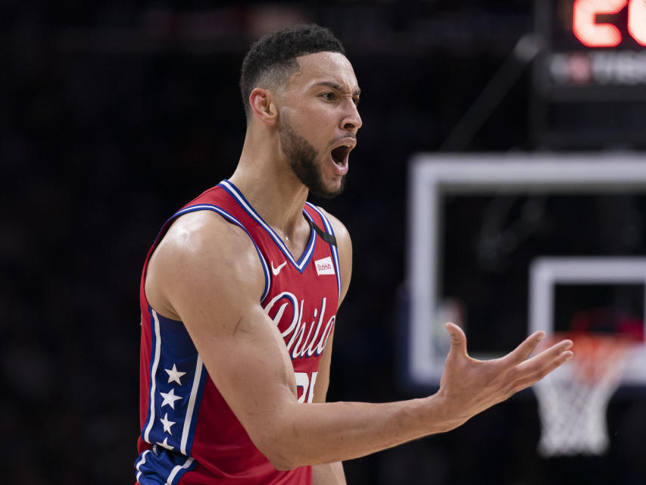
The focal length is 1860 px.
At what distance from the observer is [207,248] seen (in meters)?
4.74

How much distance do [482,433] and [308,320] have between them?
14.9 meters

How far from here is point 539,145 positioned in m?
12.5

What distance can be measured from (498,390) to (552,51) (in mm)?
7357

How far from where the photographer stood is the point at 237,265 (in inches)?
187

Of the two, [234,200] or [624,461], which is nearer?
[234,200]

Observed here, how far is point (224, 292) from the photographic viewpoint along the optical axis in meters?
4.61

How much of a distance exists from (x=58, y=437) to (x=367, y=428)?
16.1 m

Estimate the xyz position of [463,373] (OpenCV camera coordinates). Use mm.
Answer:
(315, 293, 4185)

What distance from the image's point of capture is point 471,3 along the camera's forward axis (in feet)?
64.1

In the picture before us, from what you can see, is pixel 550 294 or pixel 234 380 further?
pixel 550 294

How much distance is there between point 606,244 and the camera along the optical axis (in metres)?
18.2

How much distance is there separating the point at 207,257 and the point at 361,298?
16413mm

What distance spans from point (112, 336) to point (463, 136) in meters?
4.67

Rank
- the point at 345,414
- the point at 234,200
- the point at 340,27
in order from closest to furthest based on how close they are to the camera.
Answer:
1. the point at 345,414
2. the point at 234,200
3. the point at 340,27

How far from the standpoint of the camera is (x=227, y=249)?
479cm

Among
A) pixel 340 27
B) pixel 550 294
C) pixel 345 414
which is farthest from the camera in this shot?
pixel 340 27

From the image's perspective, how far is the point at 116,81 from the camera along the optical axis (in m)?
22.6

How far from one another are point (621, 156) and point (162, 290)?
911 cm

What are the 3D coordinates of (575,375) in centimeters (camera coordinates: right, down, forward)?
(183, 96, 1349)

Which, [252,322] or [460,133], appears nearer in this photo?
[252,322]

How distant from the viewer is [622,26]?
10657 millimetres

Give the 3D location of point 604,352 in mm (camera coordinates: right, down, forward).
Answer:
(2087, 816, 13815)
